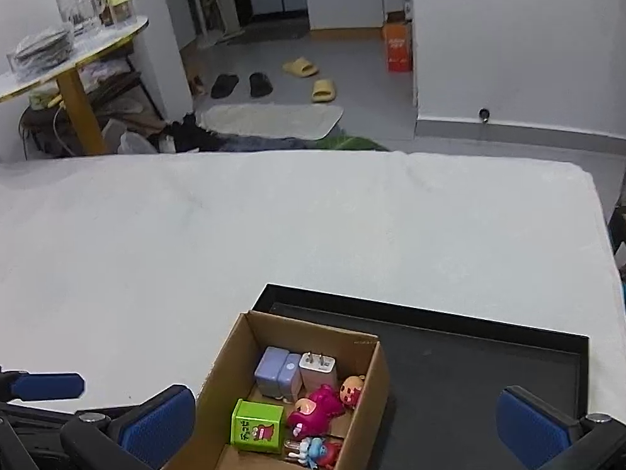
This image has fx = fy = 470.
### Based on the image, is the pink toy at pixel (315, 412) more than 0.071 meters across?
No.

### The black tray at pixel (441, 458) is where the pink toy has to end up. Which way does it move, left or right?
right

